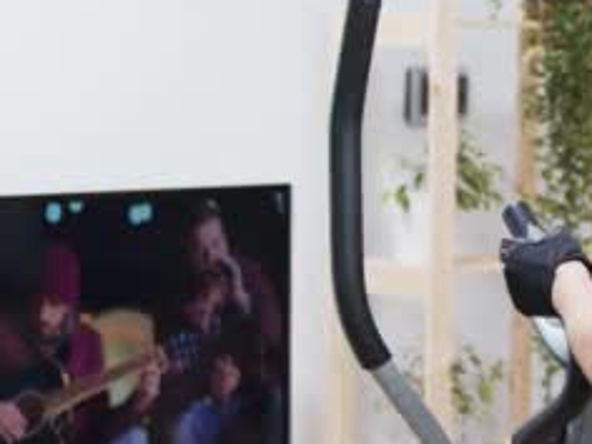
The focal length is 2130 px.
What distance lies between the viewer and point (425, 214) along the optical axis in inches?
158

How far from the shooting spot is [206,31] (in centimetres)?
389

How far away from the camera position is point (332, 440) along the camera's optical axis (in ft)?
13.3

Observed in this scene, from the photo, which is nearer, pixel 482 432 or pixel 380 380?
pixel 380 380

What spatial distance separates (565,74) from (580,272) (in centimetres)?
210

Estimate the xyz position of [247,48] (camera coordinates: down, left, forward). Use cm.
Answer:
(-32, 9, 396)

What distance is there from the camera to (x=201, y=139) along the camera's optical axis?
3895 mm

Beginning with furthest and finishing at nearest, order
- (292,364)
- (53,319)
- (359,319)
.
(292,364) > (53,319) > (359,319)

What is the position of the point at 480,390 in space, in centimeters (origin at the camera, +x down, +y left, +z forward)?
(33, -36, 412)

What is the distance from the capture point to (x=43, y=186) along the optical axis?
3.62 meters

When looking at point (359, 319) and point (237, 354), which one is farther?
point (237, 354)

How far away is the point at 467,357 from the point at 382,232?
0.39m

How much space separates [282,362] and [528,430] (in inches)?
56.2

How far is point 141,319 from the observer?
3.43 m

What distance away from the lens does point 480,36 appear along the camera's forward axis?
174 inches

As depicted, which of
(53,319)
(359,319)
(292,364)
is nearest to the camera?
(359,319)

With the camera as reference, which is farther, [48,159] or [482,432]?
[482,432]

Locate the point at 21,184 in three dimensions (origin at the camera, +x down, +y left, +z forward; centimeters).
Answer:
(-6, 46, 359)

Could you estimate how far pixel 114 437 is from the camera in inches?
134

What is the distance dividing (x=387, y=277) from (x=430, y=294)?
0.13 meters

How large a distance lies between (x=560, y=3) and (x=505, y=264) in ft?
6.54

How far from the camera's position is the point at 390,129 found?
4.22m

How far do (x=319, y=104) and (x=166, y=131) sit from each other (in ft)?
1.26
